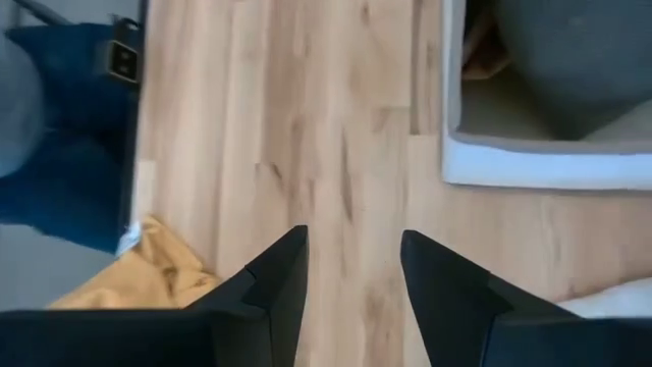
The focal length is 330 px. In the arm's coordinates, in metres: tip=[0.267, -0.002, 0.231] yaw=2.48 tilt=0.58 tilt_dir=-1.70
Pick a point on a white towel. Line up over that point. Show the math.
White towel: at (611, 300)
Where the gripper would land: (411, 233)
Error right in the image ≈ 0.164 m
Error up in the image ≈ -0.055 m
Image right, in the arm's axes = (cos(yaw), sin(yaw)) = (cos(2.48), sin(2.48)) = (-0.789, 0.614)
Image up, in the arm's axes = (-sin(yaw), cos(yaw)) = (-0.614, -0.789)
Move = error right · image right + error up · image up = 0.164 · (-0.789, 0.614) + (-0.055) · (-0.614, -0.789) = (-0.096, 0.144) m
Target = tip + move = (0.267, -0.002) + (-0.096, 0.144) = (0.171, 0.142) m
Length of the move = √((-0.096)² + 0.144²) = 0.173 m
Already lined up (within 0.02 m)? 0.173 ≥ 0.02, so no
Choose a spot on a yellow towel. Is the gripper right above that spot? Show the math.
Yellow towel: at (153, 270)
Where the gripper would land: (411, 233)
Error right in the image ≈ -0.281 m
Error up in the image ≈ -0.045 m
Image right, in the arm's axes = (cos(yaw), sin(yaw)) = (cos(2.48), sin(2.48)) = (-0.789, 0.614)
Image up, in the arm's axes = (-sin(yaw), cos(yaw)) = (-0.614, -0.789)
Move = error right · image right + error up · image up = -0.281 · (-0.789, 0.614) + (-0.045) · (-0.614, -0.789) = (0.249, -0.137) m
Target = tip + move = (0.267, -0.002) + (0.249, -0.137) = (0.516, -0.139) m
Length of the move = √(0.249² + (-0.137)²) = 0.284 m
Lined up (within 0.02 m)? 0.284 ≥ 0.02, so no
